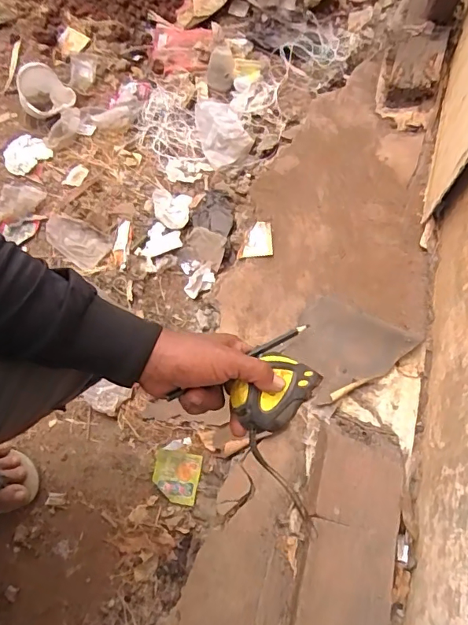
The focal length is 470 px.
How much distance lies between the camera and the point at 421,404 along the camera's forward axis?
0.765 m

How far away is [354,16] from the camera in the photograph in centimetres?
140.5

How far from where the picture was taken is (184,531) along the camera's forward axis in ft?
2.323

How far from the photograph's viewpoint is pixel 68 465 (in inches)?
30.03

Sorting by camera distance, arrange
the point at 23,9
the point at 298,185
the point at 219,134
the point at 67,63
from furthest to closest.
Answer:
the point at 23,9 > the point at 67,63 > the point at 219,134 > the point at 298,185

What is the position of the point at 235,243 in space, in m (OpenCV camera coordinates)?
(0.002, -0.141, 0.976)

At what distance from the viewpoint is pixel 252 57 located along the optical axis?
132.3 centimetres

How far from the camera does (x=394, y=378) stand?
792 millimetres

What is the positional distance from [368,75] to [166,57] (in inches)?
21.55

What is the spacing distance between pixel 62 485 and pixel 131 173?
2.358 ft

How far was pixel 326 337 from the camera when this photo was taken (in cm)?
83.9

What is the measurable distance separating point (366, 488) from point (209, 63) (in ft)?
3.640

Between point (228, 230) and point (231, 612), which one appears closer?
point (231, 612)

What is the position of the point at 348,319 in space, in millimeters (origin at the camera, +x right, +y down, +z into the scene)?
(201, 13, 841)

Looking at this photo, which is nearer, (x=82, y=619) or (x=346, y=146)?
(x=82, y=619)

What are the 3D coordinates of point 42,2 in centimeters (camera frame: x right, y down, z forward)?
(-58.3, -93.6, 143.1)

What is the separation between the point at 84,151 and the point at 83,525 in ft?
2.795

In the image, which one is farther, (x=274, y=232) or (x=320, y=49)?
(x=320, y=49)

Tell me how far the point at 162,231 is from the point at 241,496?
1.899ft

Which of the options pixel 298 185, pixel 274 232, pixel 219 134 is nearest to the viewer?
pixel 274 232

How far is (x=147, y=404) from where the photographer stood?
80.6 cm

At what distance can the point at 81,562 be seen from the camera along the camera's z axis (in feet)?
2.267

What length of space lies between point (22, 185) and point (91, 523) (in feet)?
2.510
